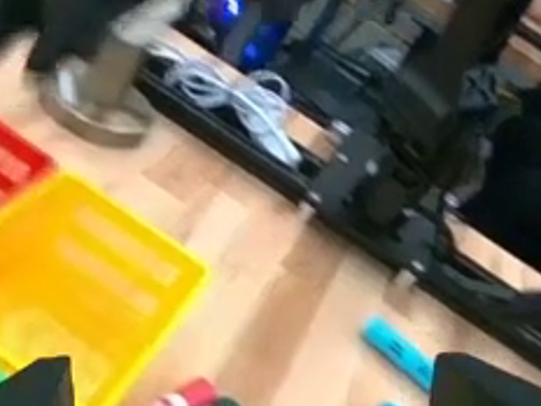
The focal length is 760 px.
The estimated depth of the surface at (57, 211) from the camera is 46 centimetres.
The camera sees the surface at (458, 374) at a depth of 10 centimetres.
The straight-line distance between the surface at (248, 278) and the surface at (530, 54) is 147 centimetres.
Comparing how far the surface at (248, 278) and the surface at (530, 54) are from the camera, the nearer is the surface at (248, 278).
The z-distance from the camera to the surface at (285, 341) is 53 centimetres.
